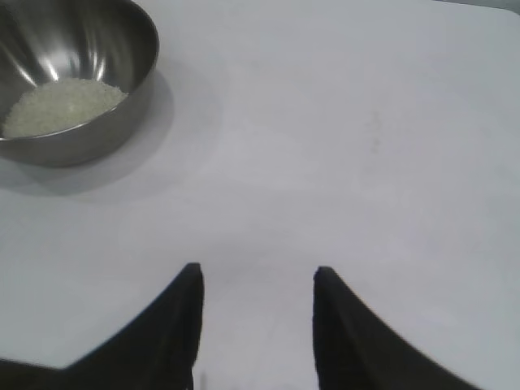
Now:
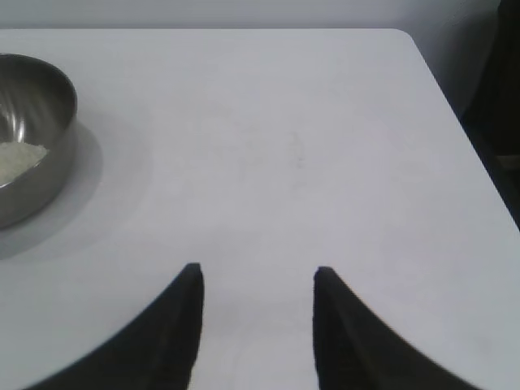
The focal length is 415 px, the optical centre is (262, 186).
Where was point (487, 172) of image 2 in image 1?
out of view
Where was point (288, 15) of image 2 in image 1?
out of view
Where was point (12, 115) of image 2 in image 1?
[94, 53]
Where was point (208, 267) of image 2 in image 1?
[262, 242]
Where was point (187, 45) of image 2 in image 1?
out of view
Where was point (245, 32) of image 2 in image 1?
out of view
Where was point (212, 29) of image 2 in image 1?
out of view
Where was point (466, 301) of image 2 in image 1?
out of view
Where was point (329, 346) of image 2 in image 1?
on the gripper
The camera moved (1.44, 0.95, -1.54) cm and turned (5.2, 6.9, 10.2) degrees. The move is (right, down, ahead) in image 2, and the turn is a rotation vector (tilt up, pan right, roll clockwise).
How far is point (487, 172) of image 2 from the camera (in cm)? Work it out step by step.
In image 1: out of view, so can't triangulate
Depth ≈ 37.8 cm
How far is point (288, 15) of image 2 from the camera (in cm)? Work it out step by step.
In image 1: out of view, so can't triangulate
Depth ≈ 53.8 cm
